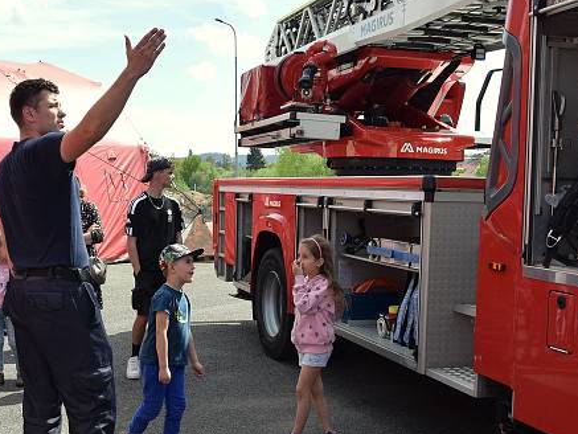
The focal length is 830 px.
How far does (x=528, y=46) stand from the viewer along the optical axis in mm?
4271

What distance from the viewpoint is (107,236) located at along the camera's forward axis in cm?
1654

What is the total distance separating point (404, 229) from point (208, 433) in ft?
6.39

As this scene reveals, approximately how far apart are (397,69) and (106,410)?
5.25 m

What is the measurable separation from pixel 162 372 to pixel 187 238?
12540 millimetres

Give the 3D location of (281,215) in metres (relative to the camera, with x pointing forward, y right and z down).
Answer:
(7.65, -0.08, -0.02)

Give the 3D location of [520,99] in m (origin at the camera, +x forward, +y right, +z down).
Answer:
(4.32, 1.17, -0.59)

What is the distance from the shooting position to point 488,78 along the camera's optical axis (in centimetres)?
550

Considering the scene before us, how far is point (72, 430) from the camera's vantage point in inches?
151

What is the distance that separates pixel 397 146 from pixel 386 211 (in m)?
2.23

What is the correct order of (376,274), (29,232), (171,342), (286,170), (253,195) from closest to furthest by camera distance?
1. (29,232)
2. (171,342)
3. (376,274)
4. (253,195)
5. (286,170)

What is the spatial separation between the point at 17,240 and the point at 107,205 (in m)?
13.1

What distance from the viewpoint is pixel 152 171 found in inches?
262

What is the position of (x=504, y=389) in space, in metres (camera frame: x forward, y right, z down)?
(4.66, 1.19, 0.95)

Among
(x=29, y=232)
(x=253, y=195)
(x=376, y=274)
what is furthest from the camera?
(x=253, y=195)

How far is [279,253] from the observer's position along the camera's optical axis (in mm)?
7804

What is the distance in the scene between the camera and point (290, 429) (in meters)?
5.74

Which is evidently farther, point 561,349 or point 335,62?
point 335,62

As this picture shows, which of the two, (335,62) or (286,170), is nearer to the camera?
(335,62)

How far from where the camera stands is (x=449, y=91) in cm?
850

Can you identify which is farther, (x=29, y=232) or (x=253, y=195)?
(x=253, y=195)

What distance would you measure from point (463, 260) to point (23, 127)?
2800 mm

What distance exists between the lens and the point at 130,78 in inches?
128
